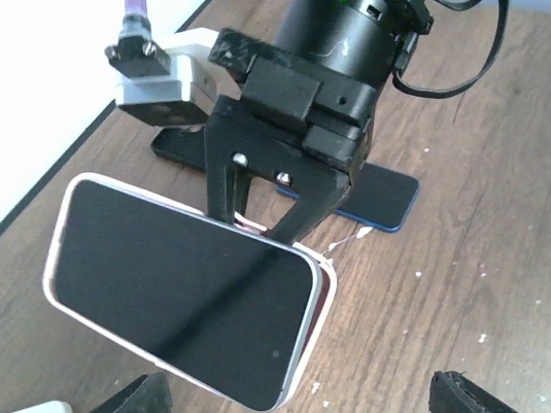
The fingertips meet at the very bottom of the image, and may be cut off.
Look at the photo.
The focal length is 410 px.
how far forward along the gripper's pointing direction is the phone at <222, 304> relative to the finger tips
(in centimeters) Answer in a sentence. The gripper's remaining advance to be level with the phone at <222, 304> is 8.0 cm.
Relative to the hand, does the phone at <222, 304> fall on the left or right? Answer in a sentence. The phone at <222, 304> lies to the gripper's left.
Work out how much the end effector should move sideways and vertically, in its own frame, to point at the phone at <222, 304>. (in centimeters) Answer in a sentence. The sideways and vertical offset from the gripper's axis to the phone at <222, 304> is 3.3 cm left and 2.5 cm down.
